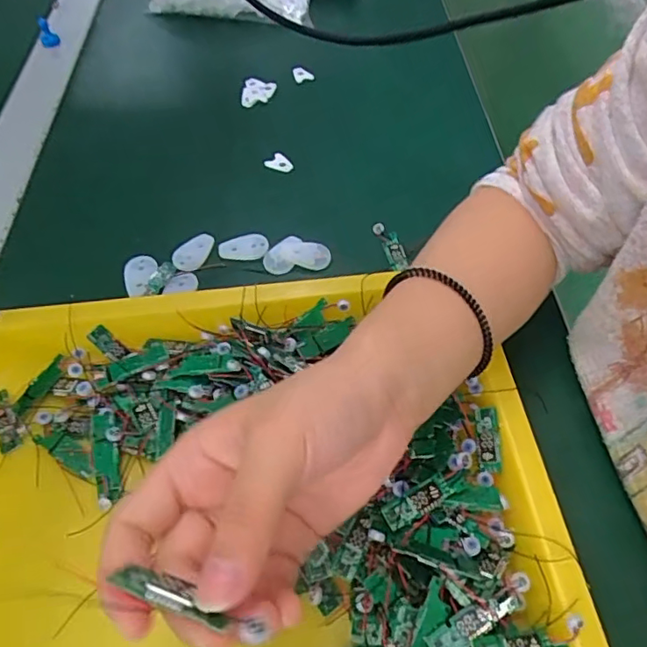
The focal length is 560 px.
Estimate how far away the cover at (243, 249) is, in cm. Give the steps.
Opposite edges: (218, 251), (269, 244)
Actual span: about 3.8 cm
Apparent span = sqrt((269 - 218)^2 + (251 - 244)^2) = 51 px
Distance = focal length * actual span / apparent span = 560 * 3.8 / 51 = 41.7 cm
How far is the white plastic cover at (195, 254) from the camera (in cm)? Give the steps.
Opposite edges: (175, 267), (214, 238)
Actual span: about 3.5 cm
Apparent span = sqrt((214 - 175)^2 + (267 - 238)^2) = 49 px
Distance = focal length * actual span / apparent span = 560 * 3.5 / 49 = 40.0 cm
